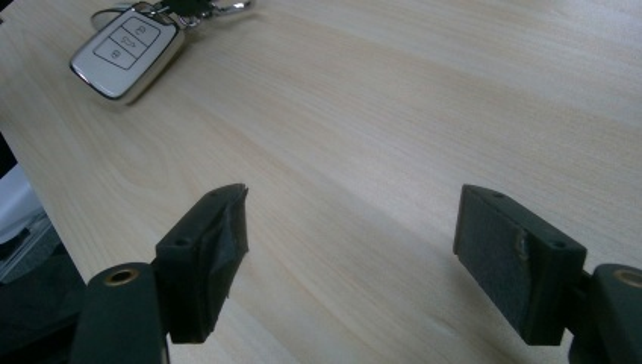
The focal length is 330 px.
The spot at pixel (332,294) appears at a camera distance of thirteen centimetres.
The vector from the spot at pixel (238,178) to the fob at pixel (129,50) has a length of thirteen centimetres.
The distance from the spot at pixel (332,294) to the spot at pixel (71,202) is eighteen centimetres.
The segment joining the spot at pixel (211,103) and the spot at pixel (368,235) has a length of thirteen centimetres.
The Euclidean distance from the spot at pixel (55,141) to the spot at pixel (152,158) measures ten centimetres.
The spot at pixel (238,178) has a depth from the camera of seventeen centimetres.
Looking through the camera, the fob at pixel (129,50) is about twenty-one centimetres away.
